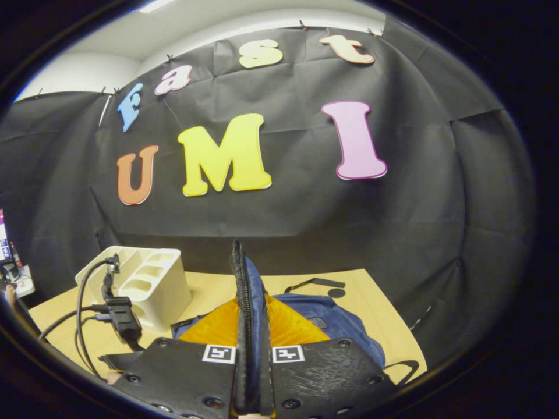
1. i need the depth for pixel 300,361
Use mm. A rough figure will do.
53
2. Need the farther of pixel 176,288 and pixel 105,206 from the camera.
pixel 105,206
3. How much is the distance from pixel 293,261 to pixel 300,361, in mm? A rough figure will do.
606
4. How far is pixel 389,116 from where the picture was taken, in mm? A rough figure will do.
493
5. Give the 3D distance separating pixel 389,116 and pixel 392,138. Use mm. A rough figure will do.
94
